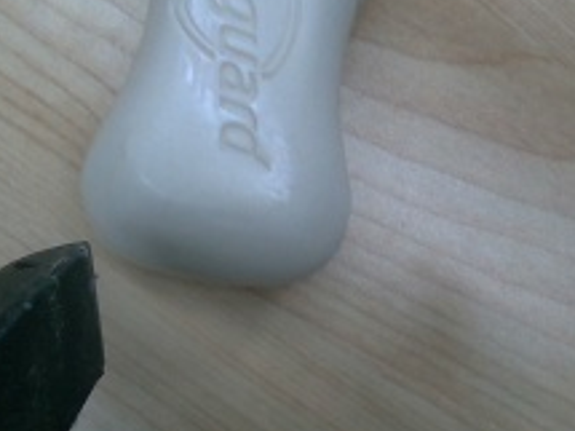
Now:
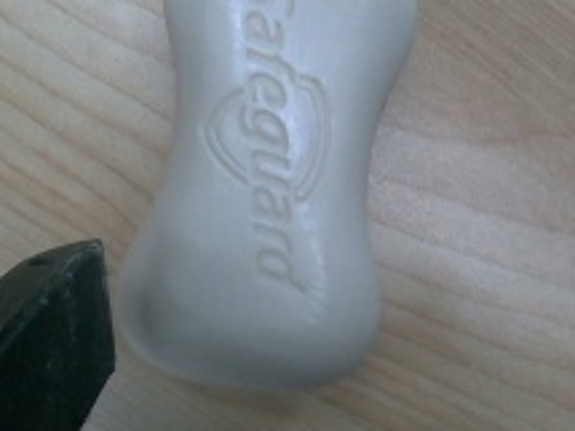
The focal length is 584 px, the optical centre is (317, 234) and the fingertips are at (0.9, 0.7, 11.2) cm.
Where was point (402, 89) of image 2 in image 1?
[382, 8]
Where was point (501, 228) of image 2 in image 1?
[481, 148]
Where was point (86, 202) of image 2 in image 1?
[61, 103]
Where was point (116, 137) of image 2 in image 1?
[93, 41]
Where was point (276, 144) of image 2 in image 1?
[245, 20]
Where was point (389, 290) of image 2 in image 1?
[363, 203]
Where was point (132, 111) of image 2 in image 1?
[110, 16]
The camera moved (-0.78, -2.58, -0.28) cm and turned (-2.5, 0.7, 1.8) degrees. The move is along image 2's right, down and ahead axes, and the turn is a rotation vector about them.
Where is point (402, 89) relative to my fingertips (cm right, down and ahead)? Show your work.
Match in image 1: (382, 8)
Lens distortion: small
Without the rotation = (382, 8) rotated by (2.5, -0.7, -1.8) degrees = (368, -23)
Disparity in y = -23 - 89 = -112 px
Pixels from centre = -23 - 234 = -257 px
Depth = (focal length * move down - pixels from centre * move ahead) / disparity = (584 * (-2.58) - (-257) * (-0.28)) / (-112) = (-1506.72 - 71.96) / (-112) = -1578.68 / (-112) = 14.1 cm
Right of the camera = (x - centre x) * depth / focal length = (402 - 317) * 14.1 / 584 = 2.1 cm
Down from the camera = (y - centre y) * depth / focal length = (89 - 234) * 14.1 / 584 = -3.5 cm
From the fingertips = (right, down, depth) - fingertips = (2.1, -3.5, 14.1) - (0.9, 0.7, 11.2) = (1.2, -4.2, 2.9) cm
Between the fingers? no
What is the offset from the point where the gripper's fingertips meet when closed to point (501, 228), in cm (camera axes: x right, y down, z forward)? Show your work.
Match in image 1: (481, 148)
Lens distortion: small
Without the rotation = (481, 148) rotated by (2.5, -0.7, -1.8) degrees = (471, 117)
Disparity in y = 117 - 228 = -111 px
Pixels from centre = 117 - 234 = -117 px
Depth = (focal length * move down - pixels from centre * move ahead) / disparity = (584 * (-2.58) - (-117) * (-0.28)) / (-111) = (-1506.72 - 32.76) / (-111) = -1539.48 / (-111) = 13.9 cm
Right of the camera = (x - centre x) * depth / focal length = (501 - 317) * 13.9 / 584 = 4.4 cm
Down from the camera = (y - centre y) * depth / focal length = (228 - 234) * 13.9 / 584 = -0.1 cm
From the fingertips = (right, down, depth) - fingertips = (4.4, -0.1, 13.9) - (0.9, 0.7, 11.2) = (3.5, -0.8, 2.7) cm
Between the fingers? no
